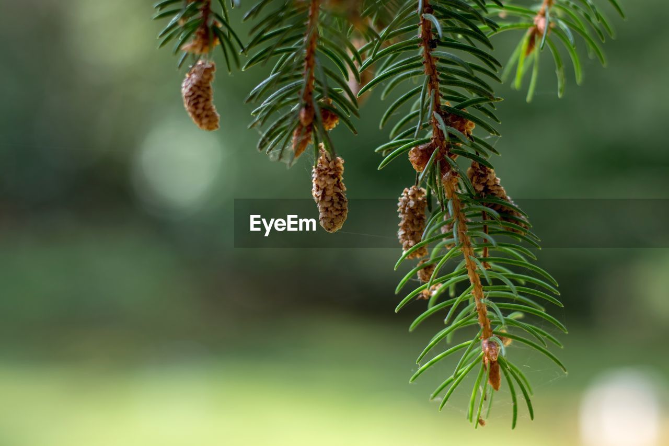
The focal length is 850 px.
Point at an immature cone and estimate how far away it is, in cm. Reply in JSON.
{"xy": [330, 191], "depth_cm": 24.0}
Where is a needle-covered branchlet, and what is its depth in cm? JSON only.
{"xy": [468, 254], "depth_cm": 23.8}
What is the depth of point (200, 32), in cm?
24.0
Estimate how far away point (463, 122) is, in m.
0.247
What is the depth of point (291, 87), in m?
0.240
